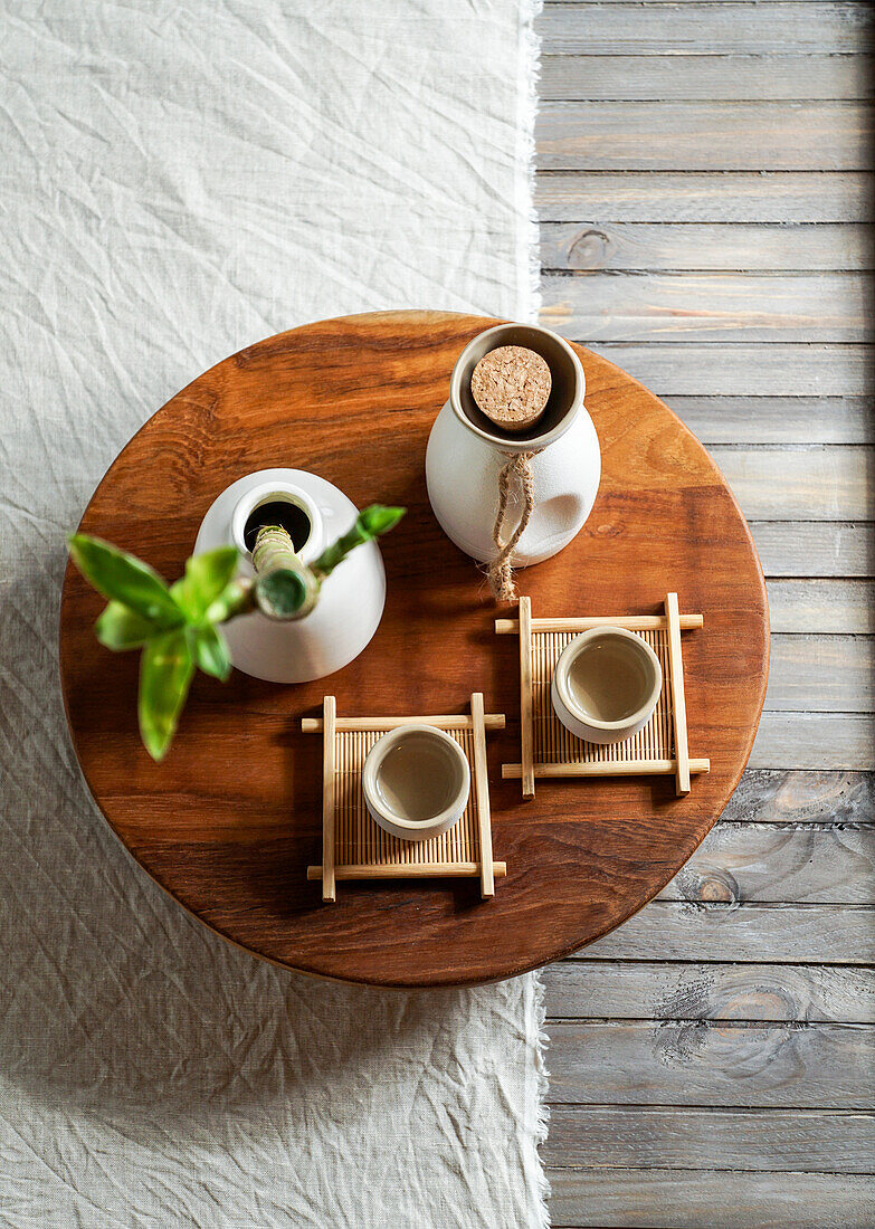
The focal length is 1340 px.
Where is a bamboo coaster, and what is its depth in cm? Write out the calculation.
Position in the image: (378, 845)
Endpoints: (301, 726), (505, 864)
Apparent size = sqrt((505 - 301)**2 + (864 - 726)**2) = 246 px
Physical size ~ 13.1 cm
Distance = focal length * physical size / apparent size = 1340 * 13.1 / 246 = 71.4 cm
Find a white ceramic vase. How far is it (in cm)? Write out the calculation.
Position in the image: (492, 447)
Endpoints: (490, 561), (533, 324)
Apparent size = sqrt((533 - 490)**2 + (561 - 324)**2) = 241 px
Physical size ~ 12.2 cm
Distance = focal length * physical size / apparent size = 1340 * 12.2 / 241 = 67.8 cm
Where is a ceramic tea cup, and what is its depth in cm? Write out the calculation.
Position in the image: (416, 782)
Endpoints: (415, 839), (418, 725)
Apparent size = sqrt((418 - 415)**2 + (839 - 725)**2) = 114 px
Physical size ~ 6.0 cm
Distance = focal length * physical size / apparent size = 1340 * 6.0 / 114 = 70.5 cm
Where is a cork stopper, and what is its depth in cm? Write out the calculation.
Position in the image: (512, 388)
Endpoints: (504, 345), (520, 430)
Apparent size = sqrt((520 - 504)**2 + (430 - 345)**2) = 86 px
Physical size ~ 4.2 cm
Distance = focal length * physical size / apparent size = 1340 * 4.2 / 86 = 65.4 cm
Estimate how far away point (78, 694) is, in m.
0.735
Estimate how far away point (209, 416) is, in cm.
76.6
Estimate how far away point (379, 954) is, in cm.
70.9
